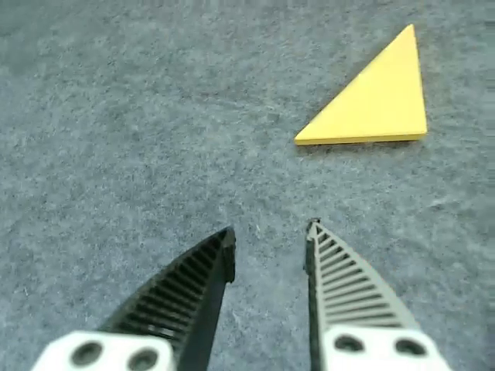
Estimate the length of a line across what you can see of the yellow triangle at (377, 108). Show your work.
Physical size ~ 4.5 cm
Endpoints: (351, 81), (409, 140)
Size in the image = sqrt((409 - 351)**2 + (140 - 81)**2) = 83 px
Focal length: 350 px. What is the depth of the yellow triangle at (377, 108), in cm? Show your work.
Depth = focal length * physical size / size in the image = 350 * 4.5 / 83 = 19.0 cm
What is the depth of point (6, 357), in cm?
19.7
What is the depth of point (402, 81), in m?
0.188
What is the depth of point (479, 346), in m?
0.152
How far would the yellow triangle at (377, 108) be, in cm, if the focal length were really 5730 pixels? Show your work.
Depth = focal length * physical size / size in the image = 5730 * 4.5 / 83 = 310.7 cm
